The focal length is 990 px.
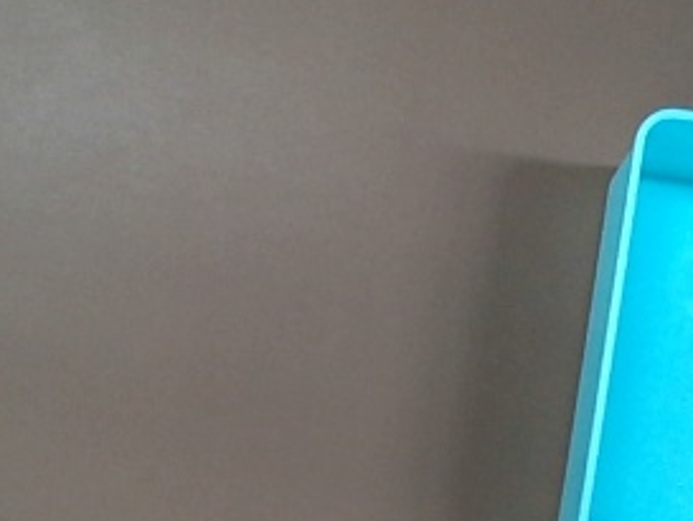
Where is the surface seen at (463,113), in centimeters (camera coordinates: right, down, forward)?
(6.0, -7.4, 51.0)

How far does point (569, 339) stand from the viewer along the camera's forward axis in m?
0.502

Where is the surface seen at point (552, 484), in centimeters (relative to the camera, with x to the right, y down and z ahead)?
(10.7, 11.6, 49.9)

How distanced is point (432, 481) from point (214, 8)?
26.7cm

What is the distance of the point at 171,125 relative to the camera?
0.520 m

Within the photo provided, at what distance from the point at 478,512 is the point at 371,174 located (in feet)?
0.602

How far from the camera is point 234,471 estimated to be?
0.511 m

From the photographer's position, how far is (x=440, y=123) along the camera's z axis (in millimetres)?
510

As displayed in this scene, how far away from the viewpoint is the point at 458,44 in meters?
0.511

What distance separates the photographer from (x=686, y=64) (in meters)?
0.503

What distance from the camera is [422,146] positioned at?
0.511 meters

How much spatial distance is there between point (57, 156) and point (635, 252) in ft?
0.993

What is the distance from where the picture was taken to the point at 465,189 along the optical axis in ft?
1.668

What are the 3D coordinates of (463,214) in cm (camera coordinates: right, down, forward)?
(6.0, -2.2, 50.8)

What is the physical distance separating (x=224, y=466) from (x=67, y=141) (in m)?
0.187

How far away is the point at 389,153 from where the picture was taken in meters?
0.512

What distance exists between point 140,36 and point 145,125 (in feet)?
0.148
